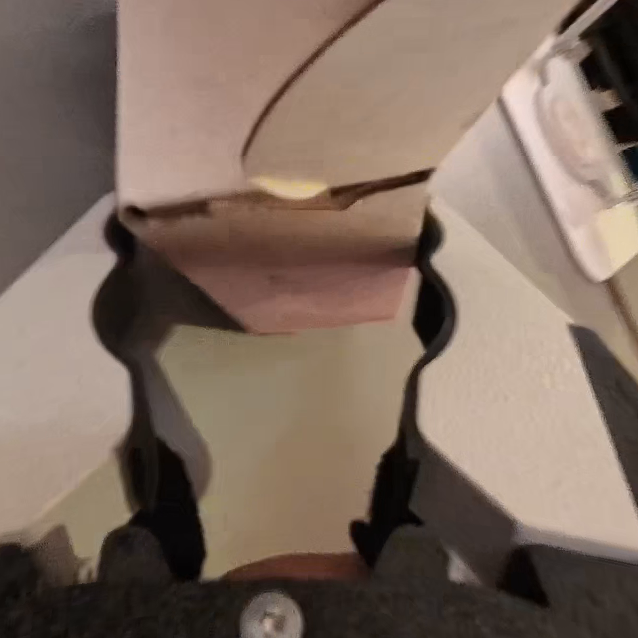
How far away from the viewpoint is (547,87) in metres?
0.44

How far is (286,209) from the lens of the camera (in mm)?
89

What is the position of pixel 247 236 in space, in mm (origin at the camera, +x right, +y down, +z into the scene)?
(-14, -16, 99)

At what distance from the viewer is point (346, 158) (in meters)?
0.08

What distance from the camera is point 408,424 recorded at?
0.08 meters

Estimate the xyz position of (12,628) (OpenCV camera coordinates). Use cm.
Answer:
(-2.8, 2.7, 5.2)

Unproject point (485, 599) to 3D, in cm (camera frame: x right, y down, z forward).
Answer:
(1.5, 2.5, 5.7)

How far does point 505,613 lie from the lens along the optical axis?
0.06 meters

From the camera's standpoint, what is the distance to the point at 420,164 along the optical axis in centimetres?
8.7

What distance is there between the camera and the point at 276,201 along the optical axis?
0.09 m

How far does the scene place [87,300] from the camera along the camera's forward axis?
92 millimetres

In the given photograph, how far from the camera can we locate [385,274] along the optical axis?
130 mm
